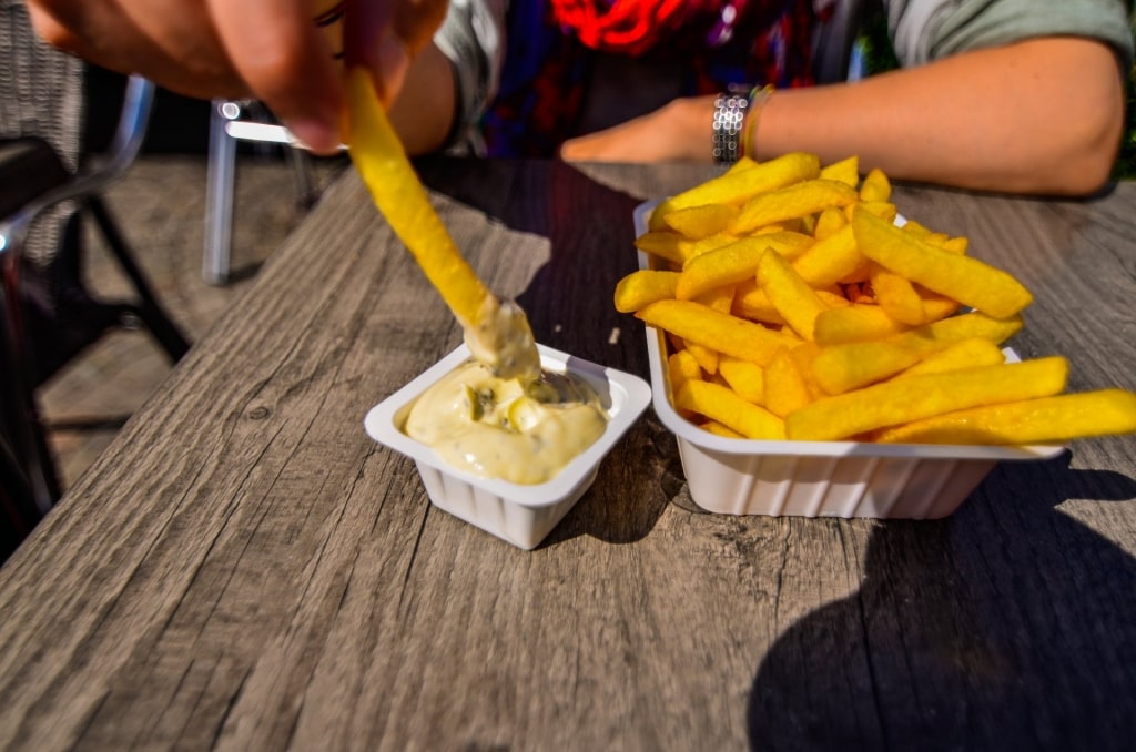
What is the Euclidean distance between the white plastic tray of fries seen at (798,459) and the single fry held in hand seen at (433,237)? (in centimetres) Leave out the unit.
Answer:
12.9
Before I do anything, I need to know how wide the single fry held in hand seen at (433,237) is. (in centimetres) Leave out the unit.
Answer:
1.1
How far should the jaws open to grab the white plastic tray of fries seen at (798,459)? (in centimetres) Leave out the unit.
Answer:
11.4
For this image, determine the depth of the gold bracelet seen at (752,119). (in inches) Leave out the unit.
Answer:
19.3
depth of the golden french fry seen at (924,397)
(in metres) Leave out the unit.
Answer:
0.241
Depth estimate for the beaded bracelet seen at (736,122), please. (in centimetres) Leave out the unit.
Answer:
49.6
